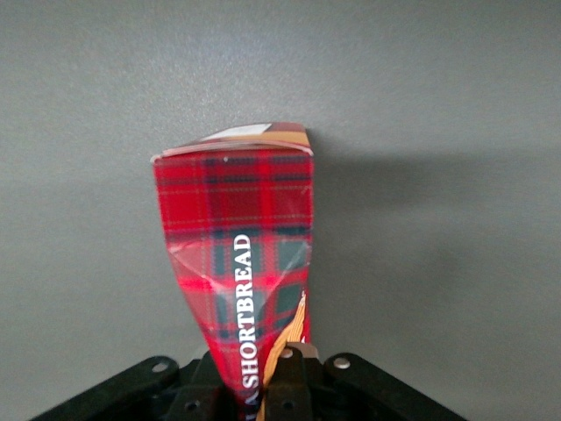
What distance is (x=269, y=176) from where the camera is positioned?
0.282 ft

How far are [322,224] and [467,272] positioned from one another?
91mm

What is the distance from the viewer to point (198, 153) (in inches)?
3.32

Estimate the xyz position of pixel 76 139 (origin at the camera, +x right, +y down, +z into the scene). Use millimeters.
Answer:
(-120, -44, 197)

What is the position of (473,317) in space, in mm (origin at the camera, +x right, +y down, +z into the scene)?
(116, 62, 206)

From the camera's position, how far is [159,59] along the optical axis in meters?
0.184

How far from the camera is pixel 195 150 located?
8.5cm

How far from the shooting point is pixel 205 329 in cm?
9.2

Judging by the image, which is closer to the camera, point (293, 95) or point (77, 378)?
point (293, 95)

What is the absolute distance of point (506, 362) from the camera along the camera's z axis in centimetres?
21.1

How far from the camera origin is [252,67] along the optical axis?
182 millimetres

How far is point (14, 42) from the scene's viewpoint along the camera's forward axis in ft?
0.613

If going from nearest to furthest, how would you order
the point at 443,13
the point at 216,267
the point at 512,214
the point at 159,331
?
the point at 216,267, the point at 443,13, the point at 512,214, the point at 159,331

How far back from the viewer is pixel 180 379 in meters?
0.110

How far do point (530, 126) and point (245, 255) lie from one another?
0.583 ft

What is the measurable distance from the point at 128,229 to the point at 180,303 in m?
0.056

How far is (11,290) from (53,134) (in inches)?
4.29

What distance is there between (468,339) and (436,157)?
0.380 ft

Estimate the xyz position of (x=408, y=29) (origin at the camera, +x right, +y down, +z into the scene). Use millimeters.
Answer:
(64, -95, 173)

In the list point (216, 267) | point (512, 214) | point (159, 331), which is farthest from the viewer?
point (159, 331)

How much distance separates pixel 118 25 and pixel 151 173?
3.14 inches

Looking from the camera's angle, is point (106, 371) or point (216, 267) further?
point (106, 371)

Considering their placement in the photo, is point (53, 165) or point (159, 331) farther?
point (159, 331)
